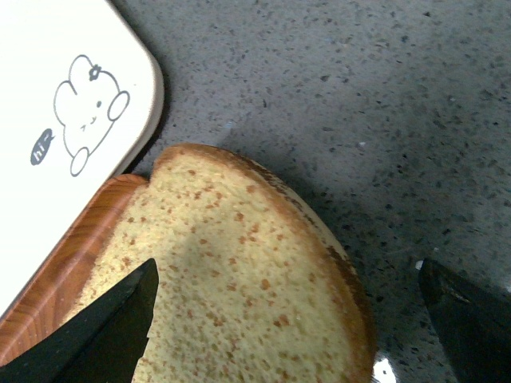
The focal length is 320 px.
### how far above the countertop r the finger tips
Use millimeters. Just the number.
28

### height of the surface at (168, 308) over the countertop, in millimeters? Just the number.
32

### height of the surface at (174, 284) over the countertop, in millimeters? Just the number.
33

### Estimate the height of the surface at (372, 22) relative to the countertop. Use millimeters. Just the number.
0

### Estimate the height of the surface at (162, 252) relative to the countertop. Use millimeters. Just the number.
34

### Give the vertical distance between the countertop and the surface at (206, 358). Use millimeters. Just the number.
33

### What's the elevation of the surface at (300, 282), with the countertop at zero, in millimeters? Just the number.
39

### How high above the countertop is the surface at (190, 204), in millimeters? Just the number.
37

